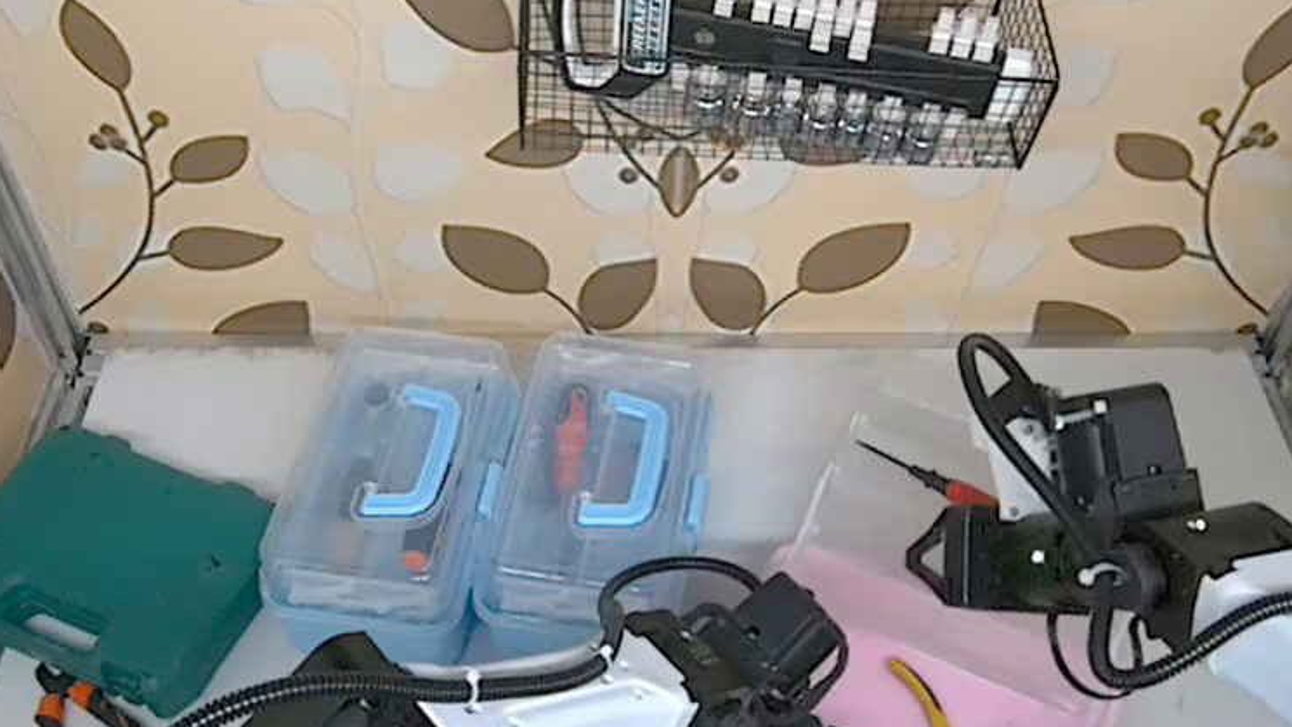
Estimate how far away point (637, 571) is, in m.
0.89
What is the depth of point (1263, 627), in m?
0.58
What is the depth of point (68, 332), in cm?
123.9
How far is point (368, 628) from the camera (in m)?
0.95
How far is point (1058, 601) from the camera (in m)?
0.76
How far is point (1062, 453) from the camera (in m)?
0.73
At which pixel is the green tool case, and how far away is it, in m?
(139, 571), 1.004 m
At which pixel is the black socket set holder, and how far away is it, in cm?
(623, 30), 88.0 cm
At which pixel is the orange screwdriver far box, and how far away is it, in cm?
(569, 438), 105.5 cm
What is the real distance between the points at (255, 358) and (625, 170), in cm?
40.0
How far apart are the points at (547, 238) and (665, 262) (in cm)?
11.2
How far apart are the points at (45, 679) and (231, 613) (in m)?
0.15
